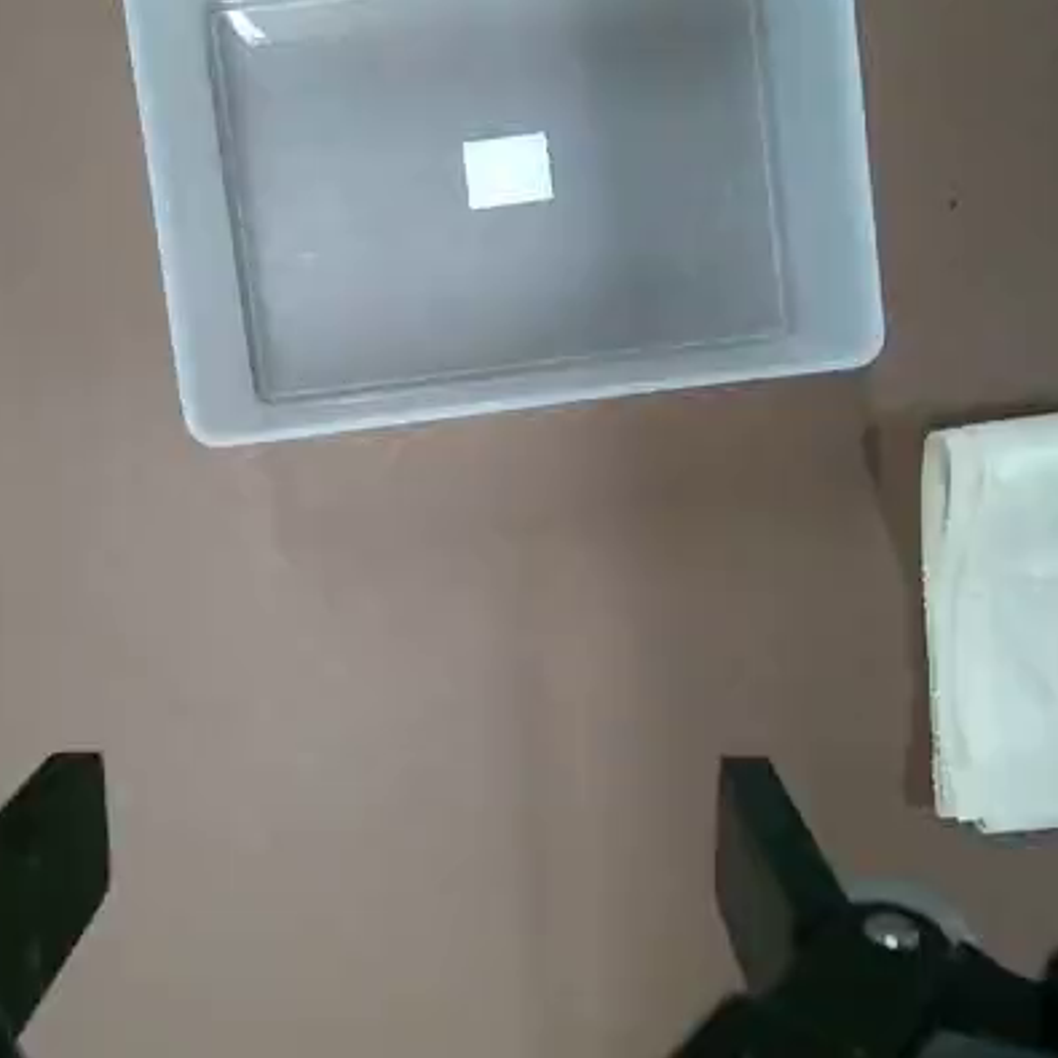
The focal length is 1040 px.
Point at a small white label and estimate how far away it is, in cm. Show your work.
Position in the image: (507, 167)
Endpoints: (468, 176), (550, 165)
Size in the image = sqrt((550 - 468)^2 + (176 - 165)^2) = 83 px
Actual size ≈ 4.5 cm
Depth = focal length * actual size / size in the image = 1040 * 4.5 / 83 = 56.4 cm
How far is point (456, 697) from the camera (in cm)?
59.0
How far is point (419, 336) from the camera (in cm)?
57.7
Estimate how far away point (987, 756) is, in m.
0.577
